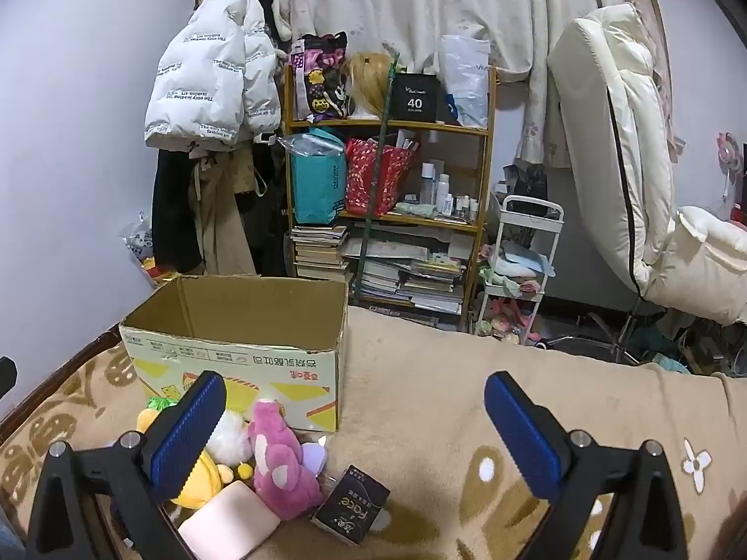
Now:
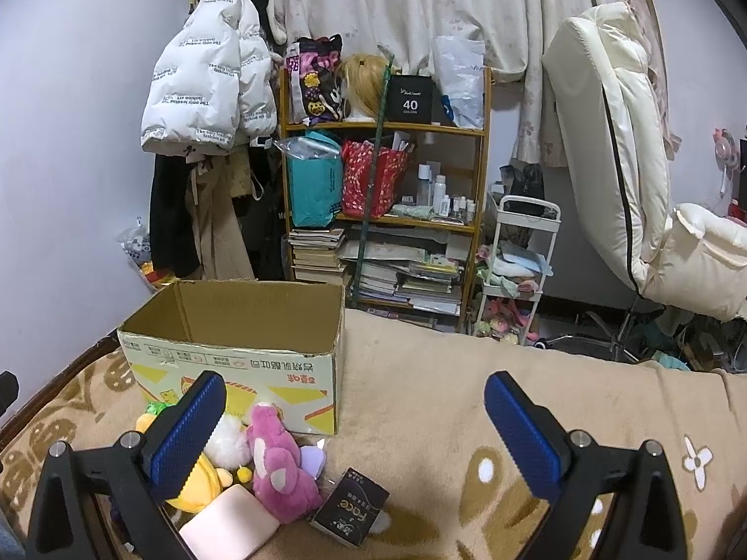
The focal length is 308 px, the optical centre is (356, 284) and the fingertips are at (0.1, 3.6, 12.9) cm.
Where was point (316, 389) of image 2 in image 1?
[318, 385]
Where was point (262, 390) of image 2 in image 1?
[265, 387]
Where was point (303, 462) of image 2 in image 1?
[305, 459]
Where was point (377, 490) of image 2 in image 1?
[378, 488]
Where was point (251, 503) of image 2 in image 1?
[252, 500]
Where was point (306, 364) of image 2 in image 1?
[309, 360]
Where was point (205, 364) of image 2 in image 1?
[207, 360]
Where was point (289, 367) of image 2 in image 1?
[292, 363]
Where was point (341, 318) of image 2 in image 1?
[344, 315]
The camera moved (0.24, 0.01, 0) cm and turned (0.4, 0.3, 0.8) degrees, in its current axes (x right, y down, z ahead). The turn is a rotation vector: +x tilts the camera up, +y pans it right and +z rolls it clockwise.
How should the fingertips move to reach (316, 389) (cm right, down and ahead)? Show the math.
Match in image 1: (318, 385)
Lens distortion: small
Corrected for the turn = (318, 385) rotated by (-0.4, -0.3, -0.8) degrees = (318, 388)
Disparity in x = 318 - 316 = 2 px, too small to triangulate
Estimated depth ≈ 26.9 cm
Right of the camera ≈ -3.7 cm
Down from the camera ≈ 9.6 cm
From the fingertips = (right, down, depth) - fingertips = (-3.7, 9.6, 26.9) - (0.1, 3.6, 12.9) = (-3.8, 6.0, 14.0) cm
Between the fingers? no
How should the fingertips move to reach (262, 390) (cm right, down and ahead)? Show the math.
Match in image 1: (265, 387)
Lens distortion: small
Corrected for the turn = (265, 387) rotated by (-0.4, -0.3, -0.8) degrees = (264, 391)
Disparity in x = 264 - 262 = 2 px, too small to triangulate
Estimated depth ≈ 27.3 cm
Right of the camera ≈ -8.9 cm
Down from the camera ≈ 10.2 cm
From the fingertips = (right, down, depth) - fingertips = (-8.9, 10.2, 27.3) - (0.1, 3.6, 12.9) = (-9.0, 6.6, 14.4) cm
Between the fingers? no
